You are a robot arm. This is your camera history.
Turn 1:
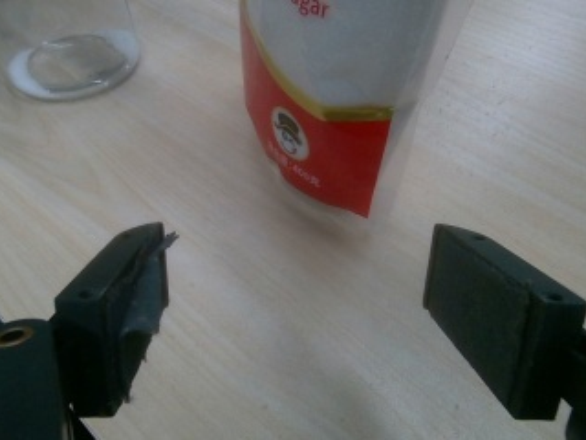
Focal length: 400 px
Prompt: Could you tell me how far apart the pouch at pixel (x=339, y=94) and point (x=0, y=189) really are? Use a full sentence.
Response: distance from the pouch at pixel (x=339, y=94) to point (x=0, y=189) is roughly 0.165 m

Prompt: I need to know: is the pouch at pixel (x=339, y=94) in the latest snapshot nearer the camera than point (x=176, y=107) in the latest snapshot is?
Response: yep

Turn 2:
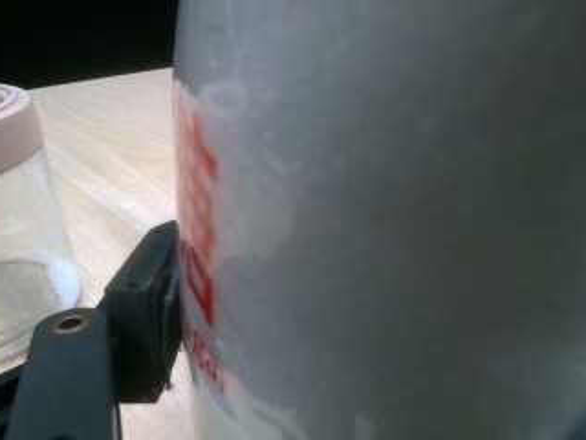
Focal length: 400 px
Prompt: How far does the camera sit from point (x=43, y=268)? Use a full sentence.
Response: From where the picture was taken, point (x=43, y=268) is about 0.150 m away.

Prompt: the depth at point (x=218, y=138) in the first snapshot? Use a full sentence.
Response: Point (x=218, y=138) in the first snapshot sits 0.205 m from the camera.

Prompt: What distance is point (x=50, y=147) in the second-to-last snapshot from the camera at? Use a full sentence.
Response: The distance from the camera to point (x=50, y=147) in the second-to-last snapshot is 0.196 m.

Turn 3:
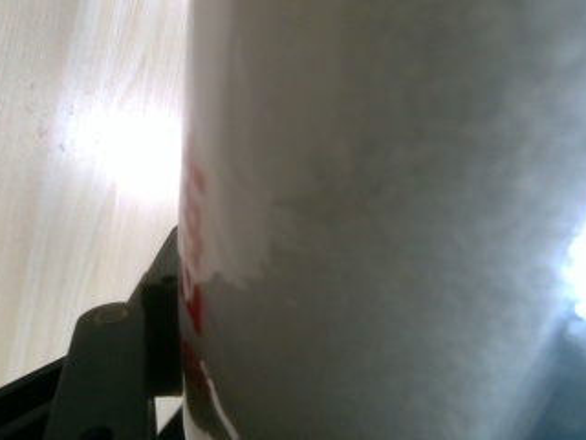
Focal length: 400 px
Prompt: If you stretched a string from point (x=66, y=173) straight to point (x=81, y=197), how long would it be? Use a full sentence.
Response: The straight-line distance between point (x=66, y=173) and point (x=81, y=197) is 0.022 m.

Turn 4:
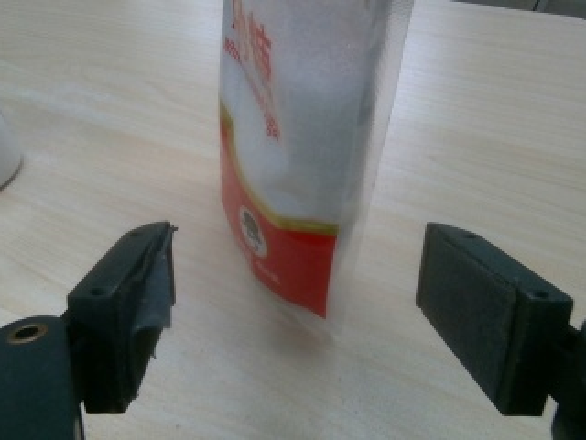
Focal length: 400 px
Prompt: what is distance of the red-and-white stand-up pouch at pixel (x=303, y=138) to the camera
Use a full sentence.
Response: The depth of the red-and-white stand-up pouch at pixel (x=303, y=138) is 0.108 m.

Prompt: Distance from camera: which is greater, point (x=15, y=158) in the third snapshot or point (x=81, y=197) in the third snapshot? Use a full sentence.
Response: Of point (x=15, y=158) in the third snapshot and point (x=81, y=197) in the third snapshot, the more distant from the viewpoint is point (x=81, y=197) in the third snapshot.

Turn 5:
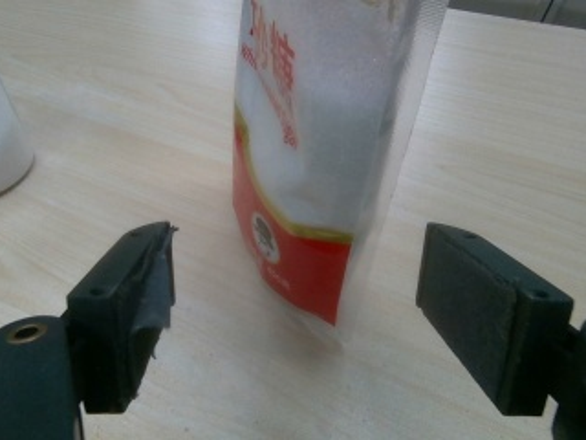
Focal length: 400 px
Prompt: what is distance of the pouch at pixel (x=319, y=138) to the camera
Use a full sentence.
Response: In camera coordinates, the pouch at pixel (x=319, y=138) has a depth of 0.109 m.

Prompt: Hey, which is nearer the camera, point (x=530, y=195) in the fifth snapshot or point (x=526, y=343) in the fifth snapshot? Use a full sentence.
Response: Between point (x=526, y=343) in the fifth snapshot and point (x=530, y=195) in the fifth snapshot, the nearer to the camera turns out to be point (x=526, y=343) in the fifth snapshot.

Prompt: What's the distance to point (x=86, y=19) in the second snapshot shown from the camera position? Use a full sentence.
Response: Looking through the camera, point (x=86, y=19) in the second snapshot shown is about 0.598 m away.

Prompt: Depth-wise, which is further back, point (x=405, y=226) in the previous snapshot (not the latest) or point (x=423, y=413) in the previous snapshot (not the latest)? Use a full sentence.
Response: Between point (x=405, y=226) in the previous snapshot (not the latest) and point (x=423, y=413) in the previous snapshot (not the latest), the greater distance from the camera belongs to point (x=405, y=226) in the previous snapshot (not the latest).

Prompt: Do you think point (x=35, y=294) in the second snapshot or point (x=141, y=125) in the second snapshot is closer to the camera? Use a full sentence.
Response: Of point (x=141, y=125) in the second snapshot and point (x=35, y=294) in the second snapshot, the one nearer the lens is point (x=35, y=294) in the second snapshot.

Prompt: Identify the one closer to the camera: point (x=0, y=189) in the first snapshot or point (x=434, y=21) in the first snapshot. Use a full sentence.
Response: Point (x=0, y=189) in the first snapshot and point (x=434, y=21) in the first snapshot differ in depth, and the closer of them is point (x=434, y=21) in the first snapshot.

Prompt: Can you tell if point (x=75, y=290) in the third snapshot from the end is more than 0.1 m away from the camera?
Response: yep

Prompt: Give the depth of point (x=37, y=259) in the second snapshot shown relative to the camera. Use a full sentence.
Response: The distance between the lens and point (x=37, y=259) in the second snapshot shown is 0.146 m.

